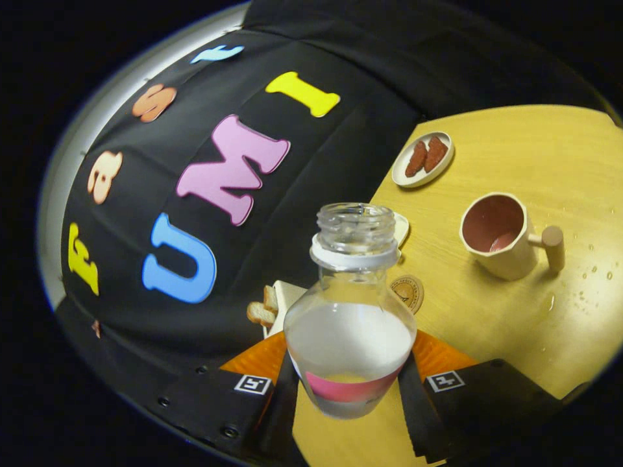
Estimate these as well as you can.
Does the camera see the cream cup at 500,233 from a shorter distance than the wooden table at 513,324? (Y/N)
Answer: N.
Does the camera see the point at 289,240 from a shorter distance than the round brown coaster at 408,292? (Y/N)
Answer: N.
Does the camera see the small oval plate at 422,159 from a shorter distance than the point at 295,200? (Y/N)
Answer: Y.
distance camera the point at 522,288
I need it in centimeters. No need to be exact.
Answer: Around 15 centimeters.
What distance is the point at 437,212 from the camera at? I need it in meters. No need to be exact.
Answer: Around 0.38 meters.
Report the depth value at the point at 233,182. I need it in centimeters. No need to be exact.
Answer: Around 69 centimeters.
